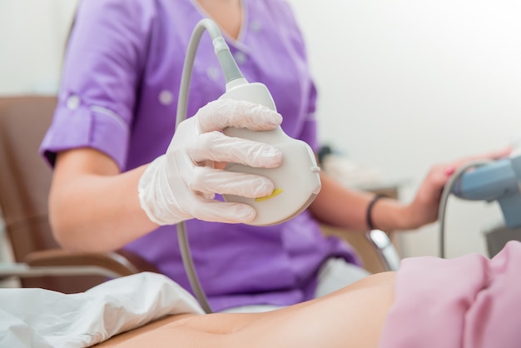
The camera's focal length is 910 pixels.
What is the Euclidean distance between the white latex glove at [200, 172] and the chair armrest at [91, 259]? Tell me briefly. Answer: 0.448 m
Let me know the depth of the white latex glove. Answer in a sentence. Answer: The depth is 0.780 m.
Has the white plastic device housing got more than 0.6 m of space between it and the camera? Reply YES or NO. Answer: YES
